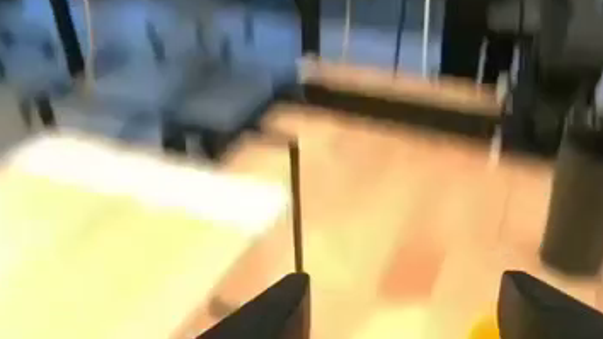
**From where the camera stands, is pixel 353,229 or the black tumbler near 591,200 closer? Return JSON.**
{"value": "black tumbler near 591,200"}

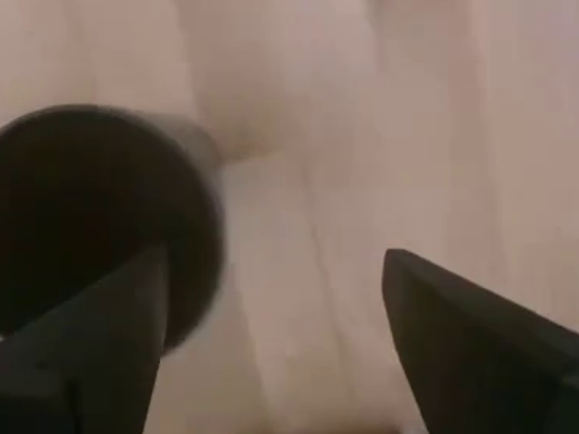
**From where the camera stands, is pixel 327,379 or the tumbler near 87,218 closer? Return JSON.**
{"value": "tumbler near 87,218"}

